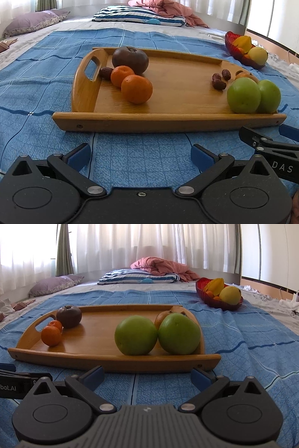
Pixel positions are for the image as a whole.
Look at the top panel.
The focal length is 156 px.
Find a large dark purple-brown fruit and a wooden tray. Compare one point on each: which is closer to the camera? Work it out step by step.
Large dark purple-brown fruit: at (130, 60), depth: about 25.4 cm
Wooden tray: at (163, 120), depth: about 16.9 cm
Comparison: 16.9 < 25.4
Closer: wooden tray
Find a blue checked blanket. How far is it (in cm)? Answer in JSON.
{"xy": [142, 159], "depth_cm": 15.1}
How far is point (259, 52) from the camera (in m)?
0.449
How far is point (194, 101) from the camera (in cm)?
23.8
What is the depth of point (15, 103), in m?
0.198
